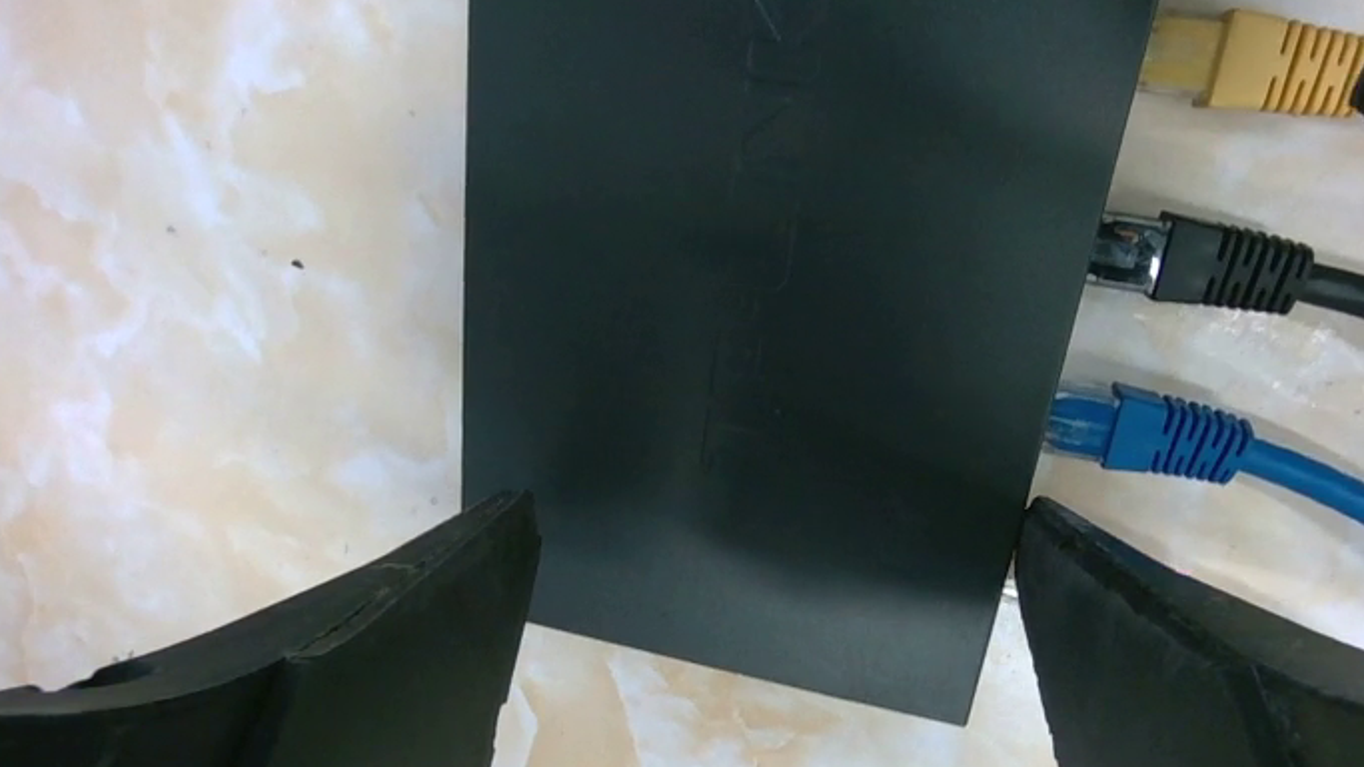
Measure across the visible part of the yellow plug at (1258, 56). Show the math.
Real size ≈ 1.2 cm
Edge pixels: (1253, 109), (1262, 15)
Size in pixels = √((1262 - 1253)² + (109 - 15)²) = 94 px
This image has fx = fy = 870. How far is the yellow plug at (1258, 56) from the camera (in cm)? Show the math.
Depth = focal length × real size / size in pixels = 870 × 1.2 / 94 = 11.1 cm
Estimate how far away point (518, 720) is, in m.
0.21
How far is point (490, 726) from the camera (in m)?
0.13
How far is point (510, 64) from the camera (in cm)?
13.2
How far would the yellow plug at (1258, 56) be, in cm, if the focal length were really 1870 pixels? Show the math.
Depth = focal length × real size / size in pixels = 1870 × 1.2 / 94 = 23.9 cm
